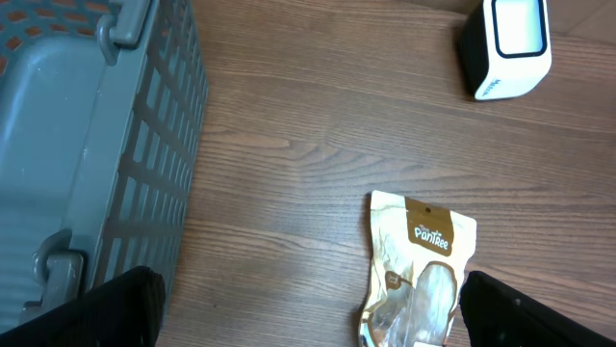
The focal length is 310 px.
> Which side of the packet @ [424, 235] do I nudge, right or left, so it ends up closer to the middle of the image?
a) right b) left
a
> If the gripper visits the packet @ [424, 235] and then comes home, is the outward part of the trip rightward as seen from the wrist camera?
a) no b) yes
b
